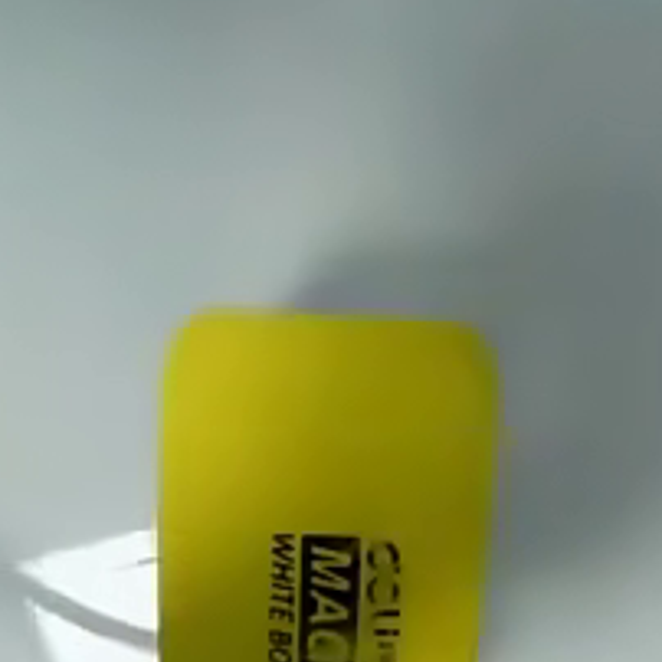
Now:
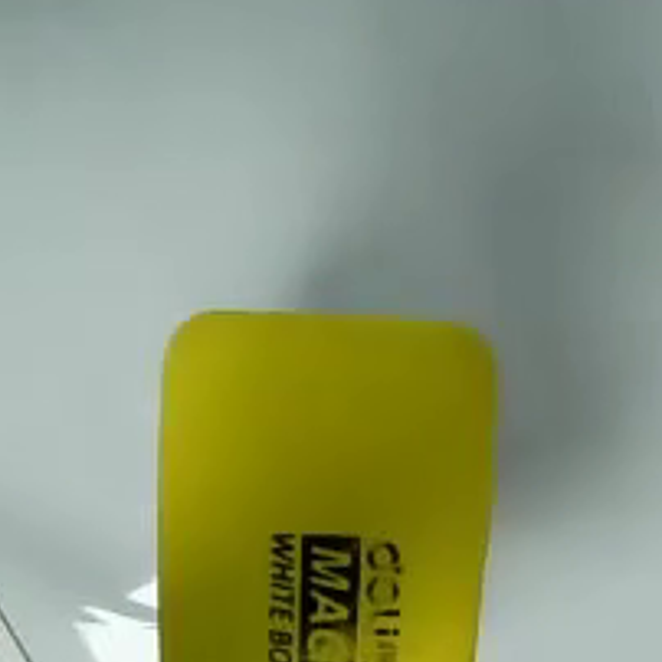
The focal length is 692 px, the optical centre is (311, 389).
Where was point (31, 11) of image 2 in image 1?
out of view
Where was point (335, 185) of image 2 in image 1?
[11, 240]
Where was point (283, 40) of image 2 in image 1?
[8, 71]
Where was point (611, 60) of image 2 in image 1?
[385, 108]
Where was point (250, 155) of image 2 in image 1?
out of view
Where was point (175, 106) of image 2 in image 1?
out of view
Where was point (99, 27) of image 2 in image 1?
out of view
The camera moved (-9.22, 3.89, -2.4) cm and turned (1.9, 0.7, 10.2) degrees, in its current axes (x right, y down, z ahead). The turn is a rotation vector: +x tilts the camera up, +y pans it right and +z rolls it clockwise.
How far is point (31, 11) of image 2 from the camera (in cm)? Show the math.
Match in image 1: out of view, so can't triangulate
Depth by eye ≈ 19.4 cm
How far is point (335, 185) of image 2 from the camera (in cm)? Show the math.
Match in image 1: (11, 240)
Lens distortion: too large to triangulate
Depth by eye ≈ 18.9 cm
